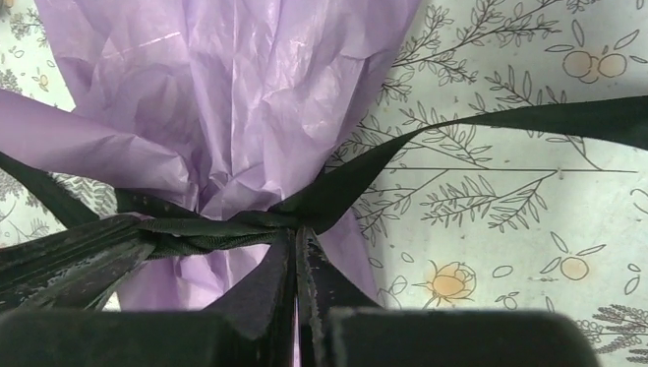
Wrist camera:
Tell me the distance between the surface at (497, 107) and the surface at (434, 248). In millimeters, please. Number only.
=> 65
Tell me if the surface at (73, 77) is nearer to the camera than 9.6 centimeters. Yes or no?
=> No
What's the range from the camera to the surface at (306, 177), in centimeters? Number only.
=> 15
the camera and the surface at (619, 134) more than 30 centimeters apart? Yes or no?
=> No
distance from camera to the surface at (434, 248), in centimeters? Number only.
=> 19
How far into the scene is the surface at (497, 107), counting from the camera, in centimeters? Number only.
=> 17
